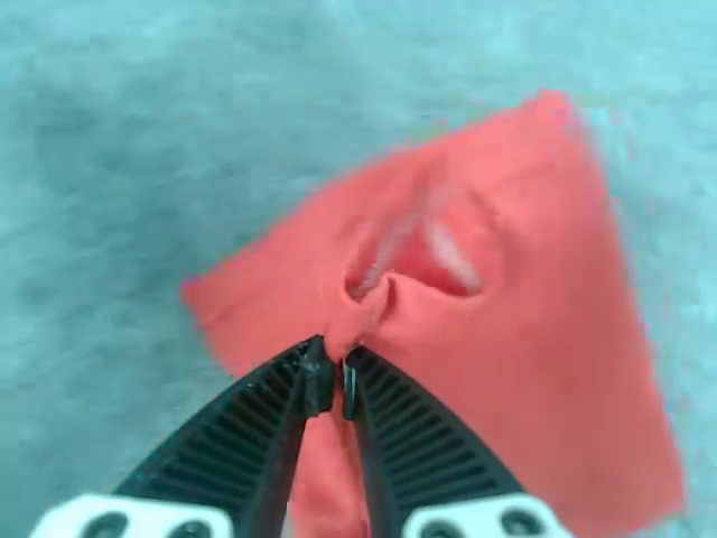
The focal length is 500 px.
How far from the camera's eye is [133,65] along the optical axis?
168 millimetres

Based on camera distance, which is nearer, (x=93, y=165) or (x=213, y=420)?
(x=213, y=420)

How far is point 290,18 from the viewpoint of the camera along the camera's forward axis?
172mm

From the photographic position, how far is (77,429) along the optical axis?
18.6 cm

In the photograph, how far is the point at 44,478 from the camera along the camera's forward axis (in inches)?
7.41

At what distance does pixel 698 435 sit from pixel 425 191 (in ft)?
0.542

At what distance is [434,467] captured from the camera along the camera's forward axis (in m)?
0.088

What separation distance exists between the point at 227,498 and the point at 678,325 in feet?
0.654

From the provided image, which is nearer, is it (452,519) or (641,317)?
(452,519)

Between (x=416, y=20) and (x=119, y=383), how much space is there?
0.552 ft

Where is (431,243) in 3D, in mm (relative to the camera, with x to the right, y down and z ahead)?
(22, -9, 177)

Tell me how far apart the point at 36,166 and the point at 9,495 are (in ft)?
0.404

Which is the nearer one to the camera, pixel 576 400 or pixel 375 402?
pixel 375 402

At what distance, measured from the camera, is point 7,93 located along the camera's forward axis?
0.541 feet

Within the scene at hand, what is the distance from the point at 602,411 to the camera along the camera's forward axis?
194mm

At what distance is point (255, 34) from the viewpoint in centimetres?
17.1

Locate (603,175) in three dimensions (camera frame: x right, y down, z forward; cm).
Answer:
(8.9, -3.6, 19.3)
